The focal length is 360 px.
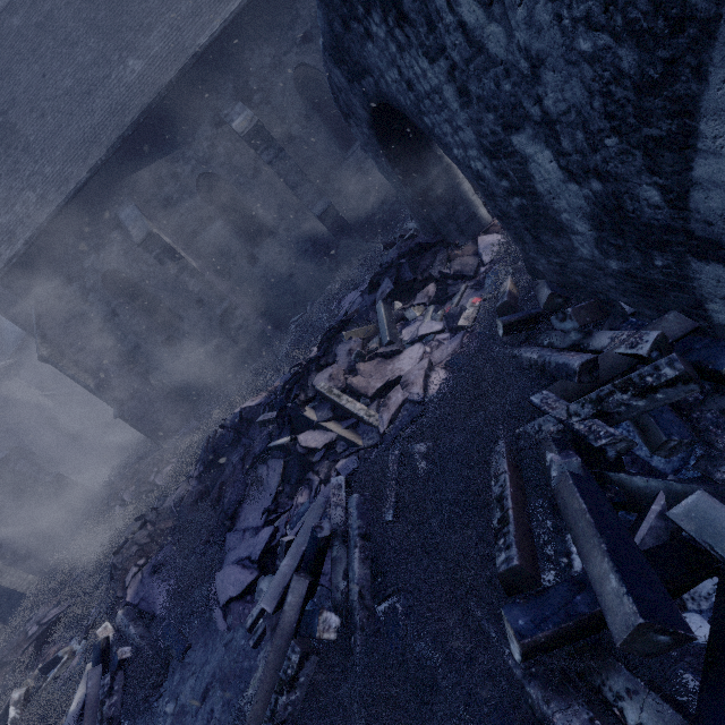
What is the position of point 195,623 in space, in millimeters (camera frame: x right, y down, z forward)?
(-2283, 3568, 4953)

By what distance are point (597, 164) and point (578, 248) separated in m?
0.94

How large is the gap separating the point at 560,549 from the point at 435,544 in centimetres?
93

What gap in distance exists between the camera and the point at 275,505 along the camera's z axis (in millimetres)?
5223

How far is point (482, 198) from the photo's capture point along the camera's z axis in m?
7.95

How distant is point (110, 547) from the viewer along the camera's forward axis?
8.77 m

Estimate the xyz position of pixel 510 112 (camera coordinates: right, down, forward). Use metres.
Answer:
(1.00, -1.69, 2.46)

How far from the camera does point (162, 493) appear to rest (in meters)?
9.37

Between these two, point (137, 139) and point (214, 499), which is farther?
point (137, 139)

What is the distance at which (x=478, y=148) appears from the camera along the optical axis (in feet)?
10.3

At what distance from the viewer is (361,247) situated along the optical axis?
11.5m

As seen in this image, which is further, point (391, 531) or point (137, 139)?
point (137, 139)

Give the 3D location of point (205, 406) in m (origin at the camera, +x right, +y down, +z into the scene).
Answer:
(-5.80, 1.61, 13.41)

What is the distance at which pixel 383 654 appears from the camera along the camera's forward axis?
278 centimetres

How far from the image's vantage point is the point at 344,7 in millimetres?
3365

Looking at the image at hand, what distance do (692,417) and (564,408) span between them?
0.76m

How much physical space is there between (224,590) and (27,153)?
555 inches

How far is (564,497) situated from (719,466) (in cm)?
88

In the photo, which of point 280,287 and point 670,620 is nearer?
point 670,620

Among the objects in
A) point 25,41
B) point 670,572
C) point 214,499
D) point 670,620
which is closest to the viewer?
point 670,620

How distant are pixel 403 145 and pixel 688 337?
5053mm

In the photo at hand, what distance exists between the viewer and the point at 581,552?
206 centimetres

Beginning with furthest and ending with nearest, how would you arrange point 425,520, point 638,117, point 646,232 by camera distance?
point 425,520, point 646,232, point 638,117
